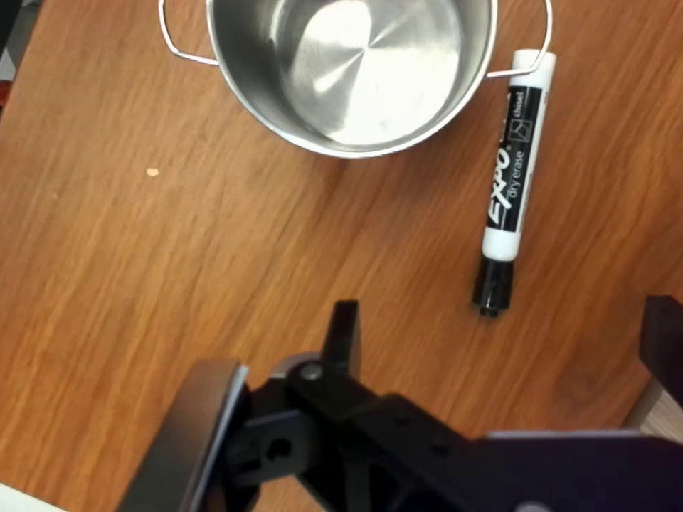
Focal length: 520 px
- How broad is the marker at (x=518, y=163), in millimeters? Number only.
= 17
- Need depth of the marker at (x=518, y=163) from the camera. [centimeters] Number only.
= 23.0
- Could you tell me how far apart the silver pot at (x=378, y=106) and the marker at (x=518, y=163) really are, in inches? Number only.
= 2.7
